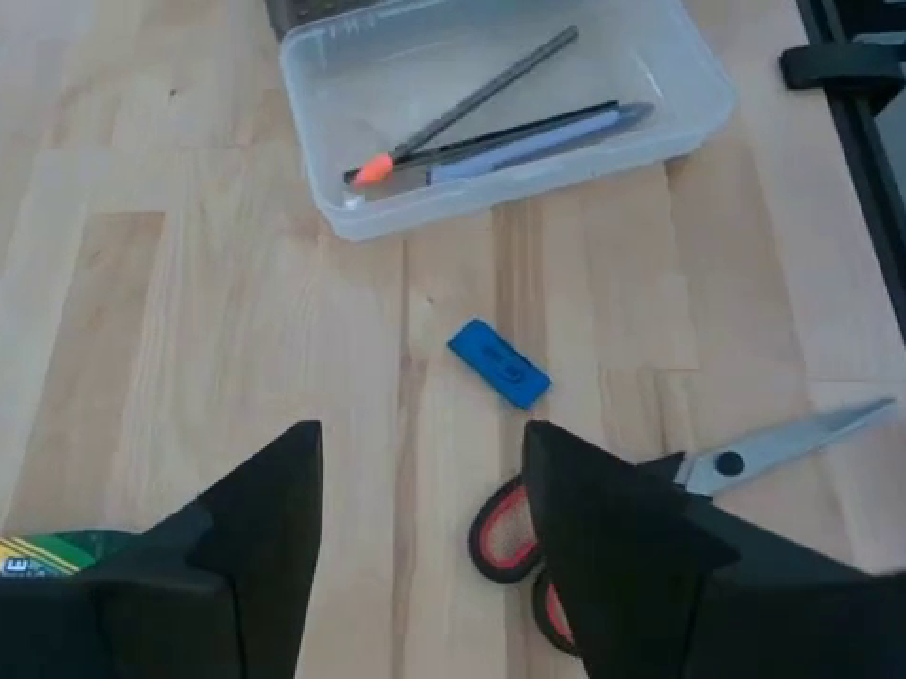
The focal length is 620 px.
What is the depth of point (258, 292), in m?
0.326
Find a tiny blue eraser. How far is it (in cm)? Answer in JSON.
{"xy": [496, 364], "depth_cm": 28.8}
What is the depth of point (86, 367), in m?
0.320
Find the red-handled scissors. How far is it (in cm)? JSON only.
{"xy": [519, 547], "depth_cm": 26.1}
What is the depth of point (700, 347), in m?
0.286
